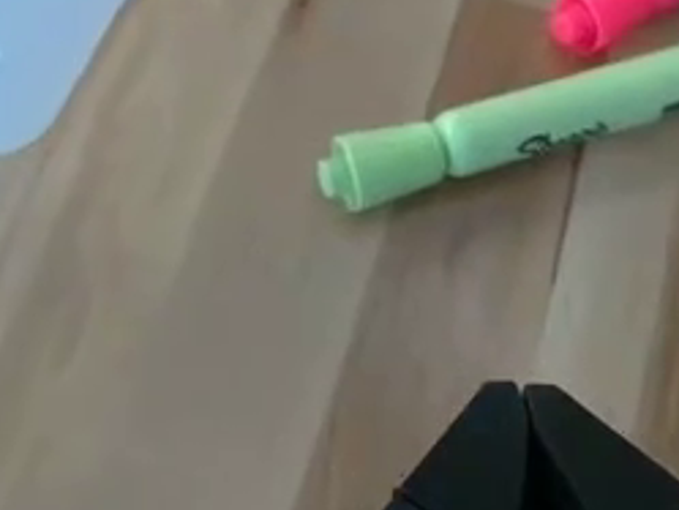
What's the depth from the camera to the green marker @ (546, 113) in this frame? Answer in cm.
21.7 centimetres
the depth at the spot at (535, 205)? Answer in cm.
22.5 centimetres
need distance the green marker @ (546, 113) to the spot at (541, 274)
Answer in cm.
4.0 centimetres
